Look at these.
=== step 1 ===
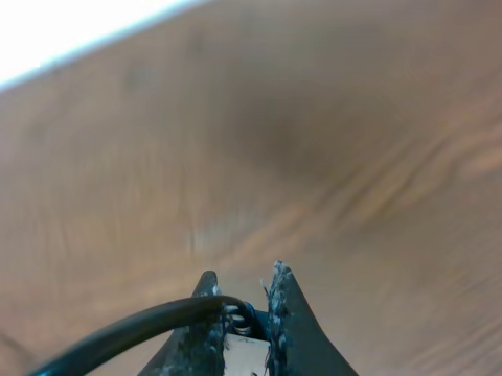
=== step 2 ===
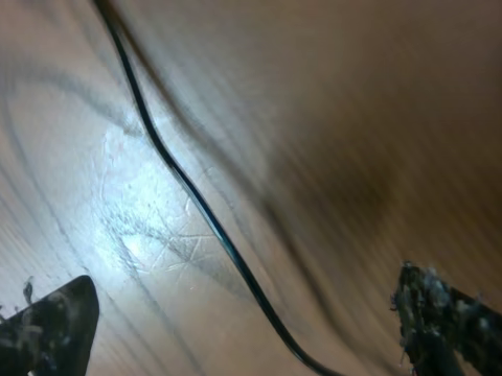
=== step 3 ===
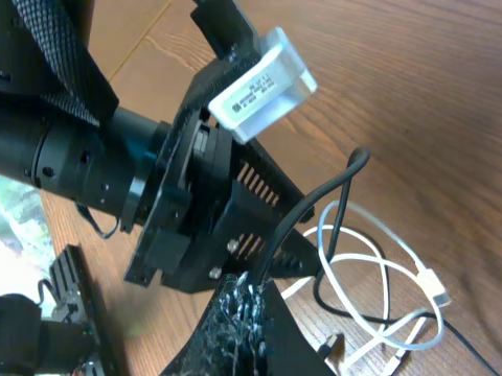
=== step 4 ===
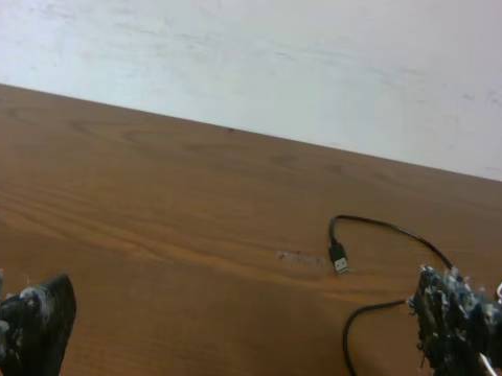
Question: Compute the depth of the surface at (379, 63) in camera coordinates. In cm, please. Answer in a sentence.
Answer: From where the picture was taken, the surface at (379, 63) is about 54.6 cm away.

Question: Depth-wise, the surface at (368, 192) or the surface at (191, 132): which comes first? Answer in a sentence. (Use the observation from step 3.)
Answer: Of the surface at (368, 192) and the surface at (191, 132), the lower depth value goes to the surface at (191, 132).

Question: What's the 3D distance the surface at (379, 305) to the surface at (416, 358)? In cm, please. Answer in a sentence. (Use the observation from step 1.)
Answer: distance from the surface at (379, 305) to the surface at (416, 358) is roughly 4.9 cm

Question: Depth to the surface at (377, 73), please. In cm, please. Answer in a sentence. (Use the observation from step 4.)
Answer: The picture puts the surface at (377, 73) at a depth of 55.5 cm.

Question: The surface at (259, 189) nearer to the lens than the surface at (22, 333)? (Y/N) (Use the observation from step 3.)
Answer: Y

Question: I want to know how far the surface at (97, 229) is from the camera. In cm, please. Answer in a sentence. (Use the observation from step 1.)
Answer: From the lens, the surface at (97, 229) is about 36.0 cm away.

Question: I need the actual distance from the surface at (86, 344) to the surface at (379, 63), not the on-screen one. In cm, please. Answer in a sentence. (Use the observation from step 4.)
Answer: Taking depth into account, the surface at (86, 344) and the surface at (379, 63) are 54.5 cm apart.

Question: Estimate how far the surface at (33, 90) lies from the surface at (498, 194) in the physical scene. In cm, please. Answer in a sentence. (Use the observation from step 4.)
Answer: The segment joining the surface at (498, 194) and the surface at (33, 90) has a length of 84.4 cm.

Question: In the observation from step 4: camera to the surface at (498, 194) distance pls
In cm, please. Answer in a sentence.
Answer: Judging by eye, the surface at (498, 194) is 57.3 cm from the camera.

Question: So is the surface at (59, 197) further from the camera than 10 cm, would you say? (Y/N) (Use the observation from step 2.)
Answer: Y

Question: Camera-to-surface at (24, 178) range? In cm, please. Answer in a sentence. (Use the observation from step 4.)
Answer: The distance between the lens and the surface at (24, 178) is 39.2 cm.

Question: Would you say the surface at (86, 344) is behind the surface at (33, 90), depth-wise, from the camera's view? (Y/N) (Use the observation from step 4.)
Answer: N

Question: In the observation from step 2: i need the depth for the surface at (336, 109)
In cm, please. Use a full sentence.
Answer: The distance from the camera to the surface at (336, 109) comes out to 14.2 cm.

